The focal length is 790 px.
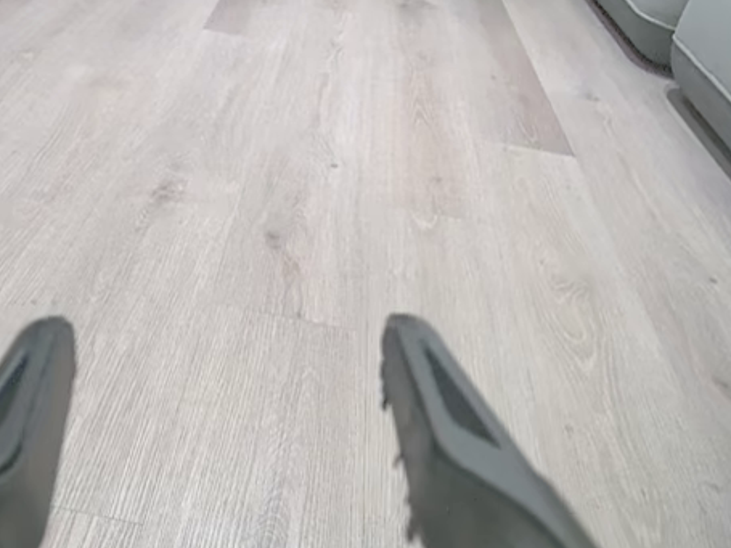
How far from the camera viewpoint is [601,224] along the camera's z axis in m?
1.257

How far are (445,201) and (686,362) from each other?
39.9 centimetres

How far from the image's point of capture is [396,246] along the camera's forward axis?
1074 mm

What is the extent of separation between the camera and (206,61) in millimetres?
1465

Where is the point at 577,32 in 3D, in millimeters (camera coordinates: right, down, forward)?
(541, -627, 2102)

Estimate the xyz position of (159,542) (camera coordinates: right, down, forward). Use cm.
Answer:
(-16.7, 21.9, 63.0)

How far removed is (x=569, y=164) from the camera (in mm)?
1419

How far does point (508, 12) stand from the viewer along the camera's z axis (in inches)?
85.72

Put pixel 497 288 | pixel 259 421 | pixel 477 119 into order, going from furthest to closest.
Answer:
pixel 477 119, pixel 497 288, pixel 259 421

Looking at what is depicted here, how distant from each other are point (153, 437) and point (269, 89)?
86.2cm

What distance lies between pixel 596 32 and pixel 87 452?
6.087 ft

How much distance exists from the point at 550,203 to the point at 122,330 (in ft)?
2.398

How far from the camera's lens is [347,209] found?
1126 millimetres

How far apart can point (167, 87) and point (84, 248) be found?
0.519m

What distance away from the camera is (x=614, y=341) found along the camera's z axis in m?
1.009

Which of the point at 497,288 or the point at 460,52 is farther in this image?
the point at 460,52

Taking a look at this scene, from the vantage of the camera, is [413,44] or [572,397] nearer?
[572,397]

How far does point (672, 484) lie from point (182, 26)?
1266 millimetres

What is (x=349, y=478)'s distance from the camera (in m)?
0.734

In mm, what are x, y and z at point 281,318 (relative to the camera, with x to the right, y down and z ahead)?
(-97, 50, 898)

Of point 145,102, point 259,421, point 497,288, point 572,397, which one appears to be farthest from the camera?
point 145,102

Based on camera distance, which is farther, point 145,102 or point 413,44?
point 413,44

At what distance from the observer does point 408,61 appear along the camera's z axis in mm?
1701
